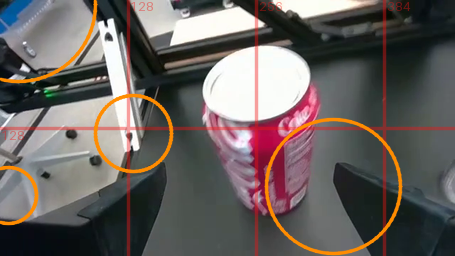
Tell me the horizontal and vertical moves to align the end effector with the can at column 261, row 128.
0.5 centimetres right, then 1.9 centimetres up
